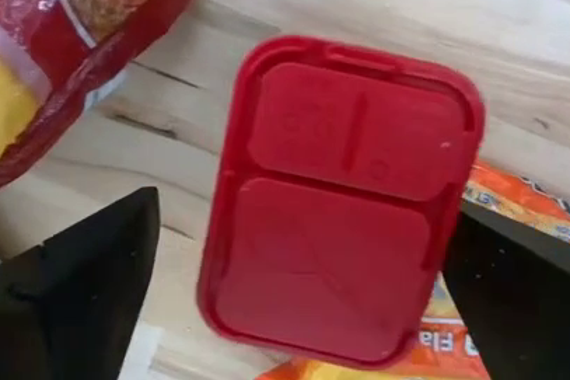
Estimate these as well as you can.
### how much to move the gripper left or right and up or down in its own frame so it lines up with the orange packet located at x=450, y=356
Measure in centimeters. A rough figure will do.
right: 6 cm; down: 7 cm

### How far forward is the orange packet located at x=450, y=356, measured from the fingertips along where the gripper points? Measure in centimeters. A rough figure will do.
2 cm

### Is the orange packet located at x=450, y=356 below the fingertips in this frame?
yes

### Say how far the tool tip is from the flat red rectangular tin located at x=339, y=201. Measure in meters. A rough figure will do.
0.02 m

